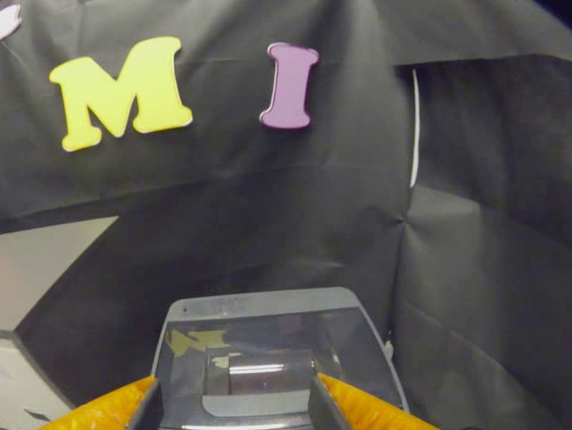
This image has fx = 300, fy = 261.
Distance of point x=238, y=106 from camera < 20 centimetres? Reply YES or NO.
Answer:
NO
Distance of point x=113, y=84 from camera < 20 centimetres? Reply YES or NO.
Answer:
NO
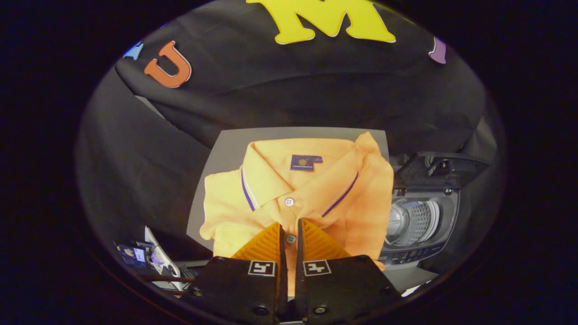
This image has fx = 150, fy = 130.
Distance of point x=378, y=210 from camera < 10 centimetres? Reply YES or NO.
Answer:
NO
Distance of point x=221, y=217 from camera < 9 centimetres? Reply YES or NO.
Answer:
NO
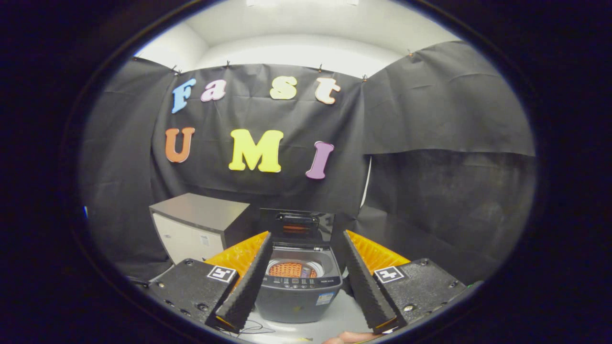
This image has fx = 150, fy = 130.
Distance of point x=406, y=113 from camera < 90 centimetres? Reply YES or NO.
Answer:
YES
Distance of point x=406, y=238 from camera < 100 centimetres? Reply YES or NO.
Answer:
YES
